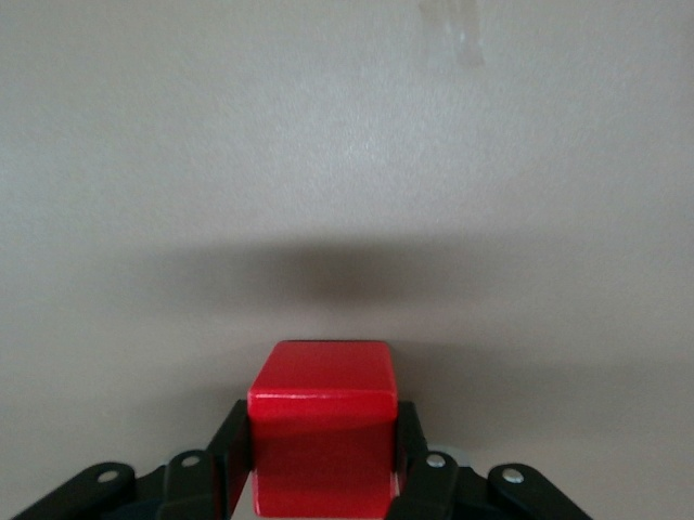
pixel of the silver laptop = No silver laptop visible.
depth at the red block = 14.1 centimetres.
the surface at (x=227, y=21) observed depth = 16.2 centimetres.
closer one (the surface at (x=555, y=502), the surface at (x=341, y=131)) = The surface at (x=555, y=502).
